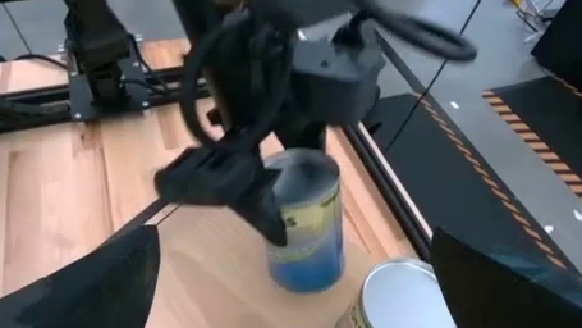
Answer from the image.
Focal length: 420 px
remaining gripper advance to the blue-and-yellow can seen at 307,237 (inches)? 6.9
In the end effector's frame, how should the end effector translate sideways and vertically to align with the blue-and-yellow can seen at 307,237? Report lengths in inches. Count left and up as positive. -0.9, -4.0
